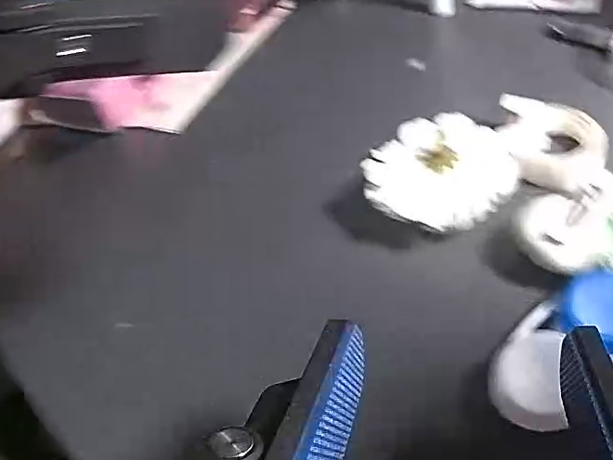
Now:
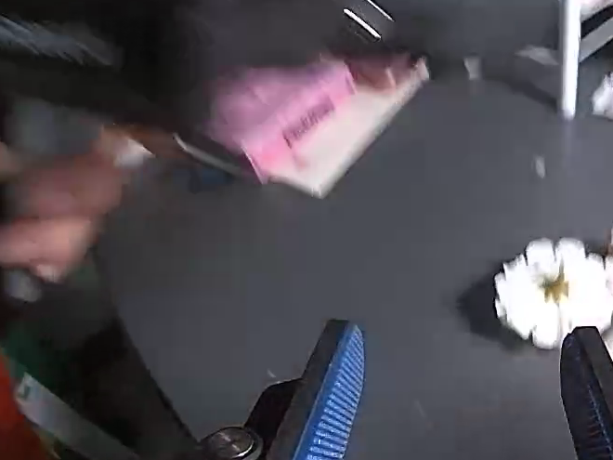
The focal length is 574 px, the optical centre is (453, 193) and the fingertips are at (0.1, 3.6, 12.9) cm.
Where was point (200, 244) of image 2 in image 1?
[54, 207]
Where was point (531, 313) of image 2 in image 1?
[412, 193]
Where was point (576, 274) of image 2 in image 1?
[462, 143]
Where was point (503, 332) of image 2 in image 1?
[384, 224]
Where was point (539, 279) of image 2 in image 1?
[416, 153]
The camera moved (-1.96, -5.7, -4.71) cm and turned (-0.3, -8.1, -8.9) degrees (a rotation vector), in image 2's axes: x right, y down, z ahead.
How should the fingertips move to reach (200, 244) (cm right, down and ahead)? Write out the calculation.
Same point in image 1: (54, 207)
Lens distortion: too large to triangulate
Estimated depth ≈ 33.6 cm
Right of the camera ≈ -16.0 cm
Down from the camera ≈ 3.2 cm
From the fingertips = (right, down, depth) - fingertips = (-16.0, 3.2, 33.6) - (0.1, 3.6, 12.9) = (-16.1, -0.4, 20.7) cm
Would closing now pinch that exact spot? no
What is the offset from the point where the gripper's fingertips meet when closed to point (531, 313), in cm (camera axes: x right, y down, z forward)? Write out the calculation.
Same point in image 1: (412, 193)
Lens distortion: small
Corrected for the turn = (412, 193) rotated by (0.3, 8.1, 8.9) degrees = (494, 190)
Parallax in y = 190 - 313 = -123 px
Pixels from centre = 190 - 193 = -3 px
Depth = (focal length · move down - pixels from centre · move ahead) / parallax = (574 · (-5.7) - (-3) · (-4.71)) / (-123) = (-3271.8 - 14.13) / (-123) = -3285.93 / (-123) = 26.7 cm
Right of the camera = (x - centre x) · depth / focal length = (531 - 453) · 26.7 / 574 = 3.6 cm
Down from the camera = (y - centre y) · depth / focal length = (313 - 193) · 26.7 / 574 = 5.6 cm
From the fingertips = (right, down, depth) - fingertips = (3.6, 5.6, 26.7) - (0.1, 3.6, 12.9) = (3.5, 2.0, 13.8) cm
Would closing now pinch that exact spot? no
